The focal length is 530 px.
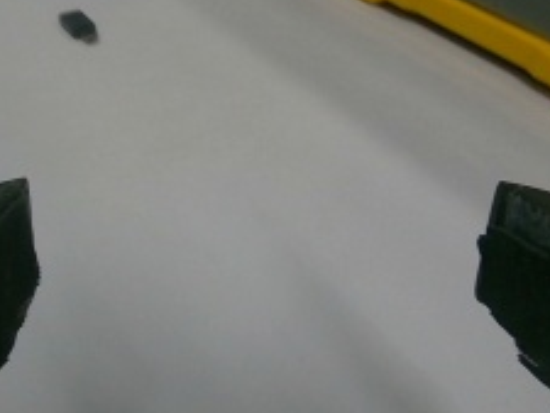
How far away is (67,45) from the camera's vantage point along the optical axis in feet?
0.910

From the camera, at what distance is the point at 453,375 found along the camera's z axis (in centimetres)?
19.1

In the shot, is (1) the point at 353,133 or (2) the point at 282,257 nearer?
(2) the point at 282,257

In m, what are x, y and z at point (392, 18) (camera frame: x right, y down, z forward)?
(0.079, -0.129, 0.369)

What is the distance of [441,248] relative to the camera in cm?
23.1

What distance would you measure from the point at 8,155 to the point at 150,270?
0.280 ft

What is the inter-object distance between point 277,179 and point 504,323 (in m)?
0.151

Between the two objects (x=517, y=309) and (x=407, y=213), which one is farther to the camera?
(x=407, y=213)

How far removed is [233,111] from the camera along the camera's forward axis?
266 millimetres

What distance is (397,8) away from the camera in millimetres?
382

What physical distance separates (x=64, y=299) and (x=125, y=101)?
11.5 centimetres

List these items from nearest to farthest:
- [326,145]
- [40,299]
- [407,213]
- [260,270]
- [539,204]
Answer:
[539,204]
[40,299]
[260,270]
[407,213]
[326,145]

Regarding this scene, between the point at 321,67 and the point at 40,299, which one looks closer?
the point at 40,299

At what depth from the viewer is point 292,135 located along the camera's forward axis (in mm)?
262

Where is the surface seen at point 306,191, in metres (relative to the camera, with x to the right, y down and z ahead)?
(0.013, -0.007, 0.237)

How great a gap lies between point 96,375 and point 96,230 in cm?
5.8

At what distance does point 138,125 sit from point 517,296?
0.191 metres

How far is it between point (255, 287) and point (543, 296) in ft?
0.401

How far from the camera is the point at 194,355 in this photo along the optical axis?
174 mm

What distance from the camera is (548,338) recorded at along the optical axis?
0.086 meters

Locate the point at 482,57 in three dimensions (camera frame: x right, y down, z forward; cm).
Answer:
(13.0, -9.5, 35.2)

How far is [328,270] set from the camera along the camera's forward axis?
210 mm

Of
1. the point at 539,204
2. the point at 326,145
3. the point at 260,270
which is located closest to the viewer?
the point at 539,204
